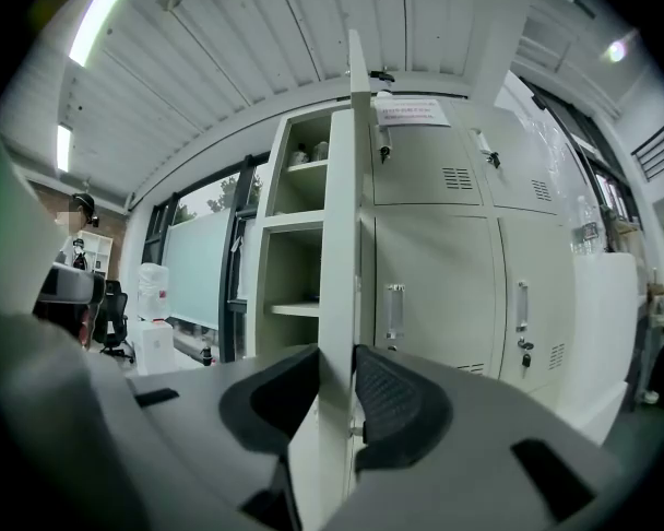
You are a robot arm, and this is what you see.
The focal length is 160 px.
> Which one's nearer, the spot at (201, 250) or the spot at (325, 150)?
The spot at (325, 150).
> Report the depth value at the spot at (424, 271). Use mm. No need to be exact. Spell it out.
Three hundred three millimetres.
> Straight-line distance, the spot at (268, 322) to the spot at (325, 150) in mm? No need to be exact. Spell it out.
Six hundred forty-two millimetres.
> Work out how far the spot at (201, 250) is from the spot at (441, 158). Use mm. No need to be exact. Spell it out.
Two thousand one hundred ninety-three millimetres.
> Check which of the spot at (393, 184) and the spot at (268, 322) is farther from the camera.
The spot at (268, 322).
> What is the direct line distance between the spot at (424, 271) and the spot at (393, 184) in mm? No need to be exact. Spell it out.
Two hundred thirteen millimetres.
